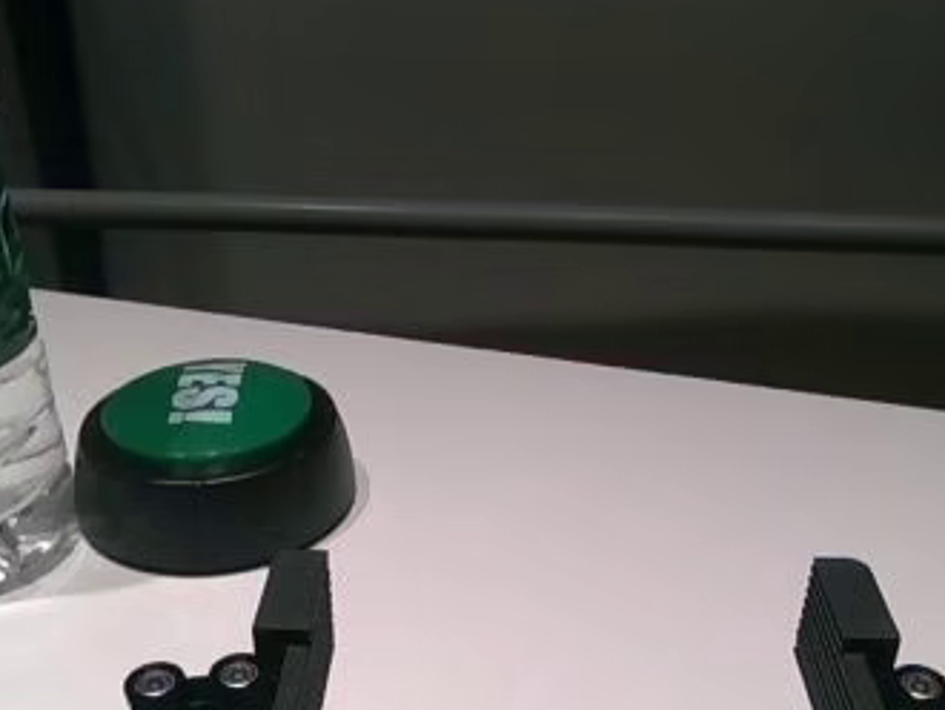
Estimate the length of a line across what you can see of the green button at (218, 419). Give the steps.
True span: about 6.2 cm
Endpoints: (101, 419), (304, 419)
Span in pixels = 304 - 101 = 203 px
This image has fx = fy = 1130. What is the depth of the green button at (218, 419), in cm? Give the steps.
Distance from the camera = focal length * true span / span in pixels = 1130 * 6.2 / 203 = 34.5 cm
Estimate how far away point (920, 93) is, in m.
0.835
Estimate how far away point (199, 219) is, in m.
0.784
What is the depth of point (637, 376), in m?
0.445
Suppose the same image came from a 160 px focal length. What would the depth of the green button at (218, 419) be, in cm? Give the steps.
Distance from the camera = focal length * true span / span in pixels = 160 * 6.2 / 203 = 4.9 cm
